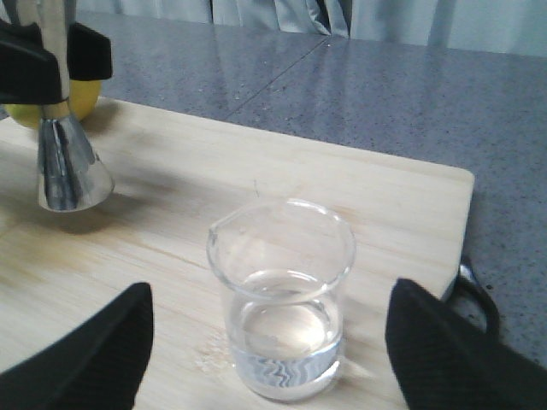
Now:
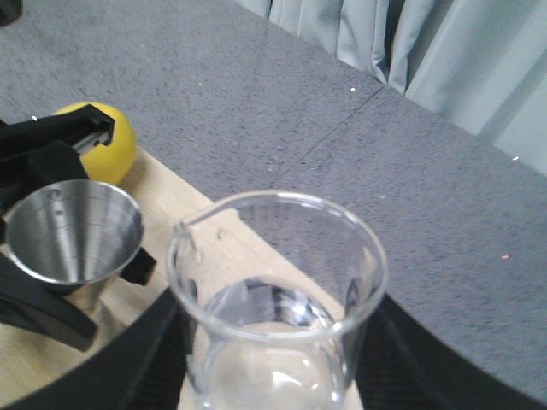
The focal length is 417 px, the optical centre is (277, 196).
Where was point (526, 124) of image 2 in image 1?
[464, 19]
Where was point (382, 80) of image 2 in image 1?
[325, 32]
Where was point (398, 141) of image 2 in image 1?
[352, 62]
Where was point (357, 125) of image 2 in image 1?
[311, 60]
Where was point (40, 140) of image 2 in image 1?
moved
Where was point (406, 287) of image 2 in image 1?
[389, 138]
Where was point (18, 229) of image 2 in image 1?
moved
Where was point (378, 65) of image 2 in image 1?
[316, 19]
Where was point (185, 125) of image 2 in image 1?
[150, 89]
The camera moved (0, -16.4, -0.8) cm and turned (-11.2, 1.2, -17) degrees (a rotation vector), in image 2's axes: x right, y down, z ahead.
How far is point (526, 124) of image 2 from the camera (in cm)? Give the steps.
Match in image 1: (464, 19)
Lens distortion: small
With the camera's turn undone = (464, 19) rotated by (11.2, -1.2, 17) degrees = (531, -13)
Shift in y = -13 - 124 = -137 px
Pixels from centre = -13 - 196 = -209 px
Depth = (focal length * move down - pixels from centre * move ahead) / shift = (417 * (-16.4) - (-209) * (-0.8)) / (-137) = (-6838.8 - 167.2) / (-137) = -7006 / (-137) = 51.1 cm
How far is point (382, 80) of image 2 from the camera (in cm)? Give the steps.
Match in image 1: (325, 32)
Lens distortion: small
With the camera's turn undone = (325, 32) rotated by (11.2, -1.2, 17) degrees = (384, -46)
Shift in y = -46 - 80 = -126 px
Pixels from centre = -46 - 196 = -242 px
Depth = (focal length * move down - pixels from centre * move ahead) / shift = (417 * (-16.4) - (-242) * (-0.8)) / (-126) = (-6838.8 - 193.6) / (-126) = -7032.4 / (-126) = 55.8 cm
